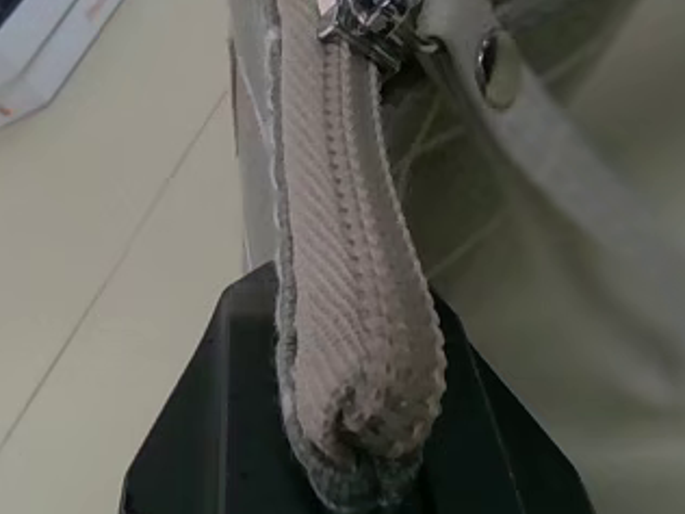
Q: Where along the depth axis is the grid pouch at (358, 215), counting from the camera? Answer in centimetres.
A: 6.6 cm
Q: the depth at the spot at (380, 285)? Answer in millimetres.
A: 63 mm
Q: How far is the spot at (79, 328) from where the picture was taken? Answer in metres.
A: 0.318 m
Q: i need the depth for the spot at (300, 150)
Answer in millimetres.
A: 70 mm
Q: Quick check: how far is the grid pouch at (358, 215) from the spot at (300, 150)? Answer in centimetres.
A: 0.9 cm
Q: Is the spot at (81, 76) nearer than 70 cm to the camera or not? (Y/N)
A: Y
